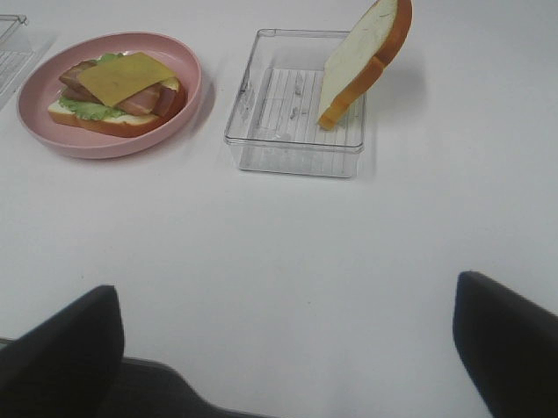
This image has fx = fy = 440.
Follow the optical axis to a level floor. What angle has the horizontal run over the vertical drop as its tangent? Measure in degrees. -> 36 degrees
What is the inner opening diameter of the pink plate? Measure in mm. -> 196 mm
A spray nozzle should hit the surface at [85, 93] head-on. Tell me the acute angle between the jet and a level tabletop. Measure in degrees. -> 65 degrees
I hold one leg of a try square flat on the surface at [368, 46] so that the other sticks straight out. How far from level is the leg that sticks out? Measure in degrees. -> 32 degrees
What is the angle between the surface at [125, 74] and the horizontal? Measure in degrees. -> 8 degrees
